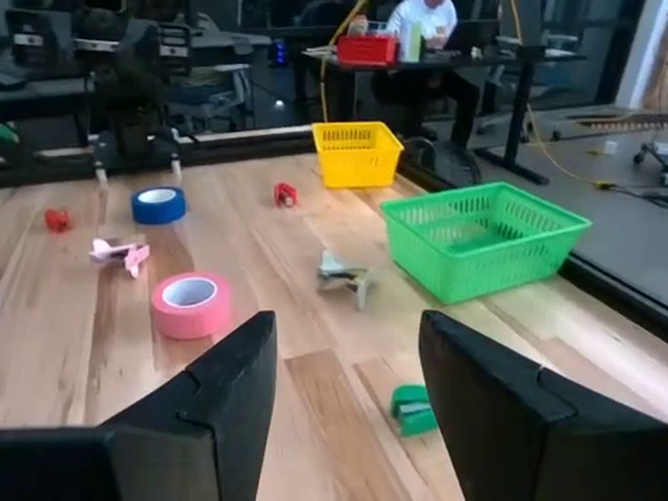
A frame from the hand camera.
From where this photo was taken, how far away is the surface at [382, 245]? A rough figure will do. Reply in plain English. Answer: The depth is 19 inches.
Depth reading at the surface at [56, 309]? A rough figure will do. Reply in plain English. Answer: The camera is 14 inches from the surface at [56, 309].
From where this photo was taken, how far away is the surface at [226, 160]? A rough figure will do. Reply in plain English. Answer: It's about 28 inches away.
